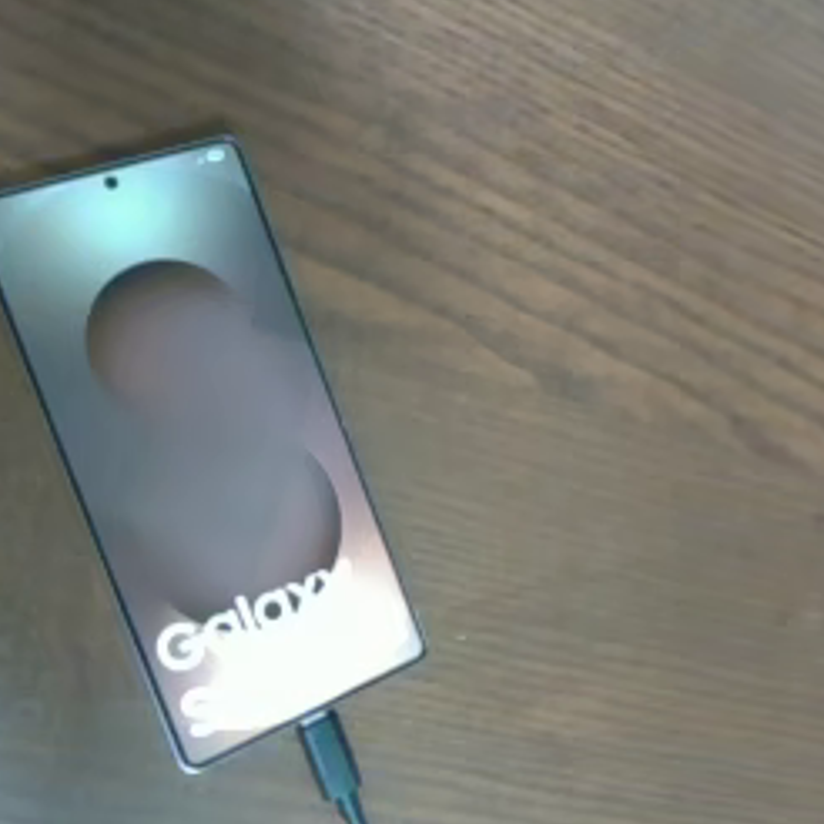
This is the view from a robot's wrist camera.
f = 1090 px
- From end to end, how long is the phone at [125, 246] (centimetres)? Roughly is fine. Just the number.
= 16
